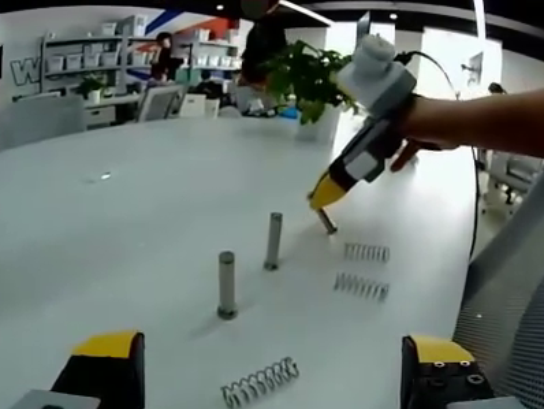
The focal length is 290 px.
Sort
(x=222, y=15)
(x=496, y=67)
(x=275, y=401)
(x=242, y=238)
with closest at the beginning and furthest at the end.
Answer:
1. (x=275, y=401)
2. (x=242, y=238)
3. (x=496, y=67)
4. (x=222, y=15)

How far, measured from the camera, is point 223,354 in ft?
0.61

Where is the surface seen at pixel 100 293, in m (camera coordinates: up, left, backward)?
(-0.082, 0.159, -0.225)

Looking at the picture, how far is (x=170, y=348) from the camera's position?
18.6cm

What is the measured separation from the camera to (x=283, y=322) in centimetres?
22.3

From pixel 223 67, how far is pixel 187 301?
6.32m

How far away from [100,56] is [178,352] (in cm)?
562.7

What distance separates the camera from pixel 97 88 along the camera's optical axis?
2843 mm

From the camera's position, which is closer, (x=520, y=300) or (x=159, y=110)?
(x=520, y=300)

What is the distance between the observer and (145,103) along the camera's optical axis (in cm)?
121.3

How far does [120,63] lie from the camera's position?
4.22m

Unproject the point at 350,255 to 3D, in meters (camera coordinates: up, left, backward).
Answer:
(-0.059, -0.090, -0.323)

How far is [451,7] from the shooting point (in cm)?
345.4

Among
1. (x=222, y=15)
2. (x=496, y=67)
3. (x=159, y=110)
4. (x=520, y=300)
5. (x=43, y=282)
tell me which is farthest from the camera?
(x=222, y=15)

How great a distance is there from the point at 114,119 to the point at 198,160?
2.34 meters

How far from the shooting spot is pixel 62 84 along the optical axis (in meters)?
3.80

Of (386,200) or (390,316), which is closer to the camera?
(390,316)

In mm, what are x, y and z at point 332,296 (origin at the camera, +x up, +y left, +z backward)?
(-86, -56, -257)

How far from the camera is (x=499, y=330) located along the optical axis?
0.17 m

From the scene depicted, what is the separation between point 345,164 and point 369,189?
265 millimetres

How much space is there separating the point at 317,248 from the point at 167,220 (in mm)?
196

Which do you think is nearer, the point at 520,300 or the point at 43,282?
the point at 520,300

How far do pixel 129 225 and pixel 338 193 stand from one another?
26.4 centimetres
